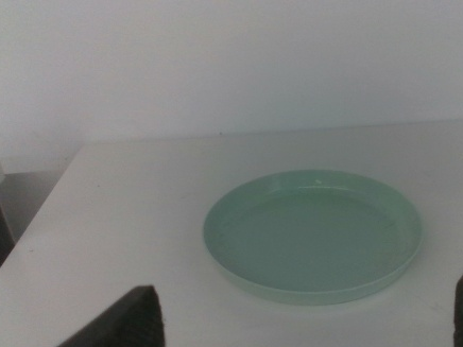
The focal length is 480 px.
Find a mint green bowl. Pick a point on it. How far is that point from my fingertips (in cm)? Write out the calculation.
Where the fingertips would meet: pixel (317, 308), depth ≈ 11.9 cm
Mint green bowl: pixel (312, 231), depth ≈ 42.5 cm
Forward = object depth - fingertip depth = 42.5 - 11.9 = 30.6 cm
Right of the fingertips ≈ 0.5 cm
Down from the fingertips ≈ 0.5 cm
Straight-line distance = √(forward² + right² + down²) = √(30.6² + 0.5² + 0.5²) = 30.6 cm
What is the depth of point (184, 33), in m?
0.56
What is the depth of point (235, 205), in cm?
45.2
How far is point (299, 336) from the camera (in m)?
0.32
